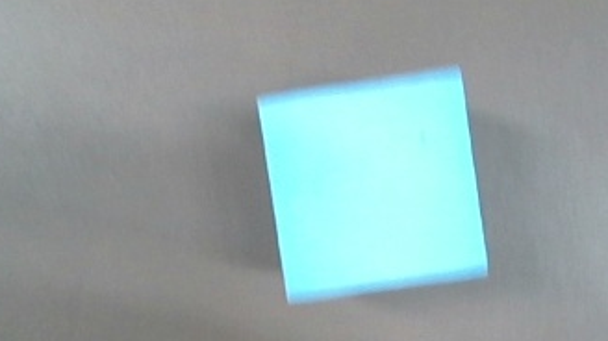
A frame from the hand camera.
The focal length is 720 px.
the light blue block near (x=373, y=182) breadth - 6cm
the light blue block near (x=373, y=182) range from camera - 21cm
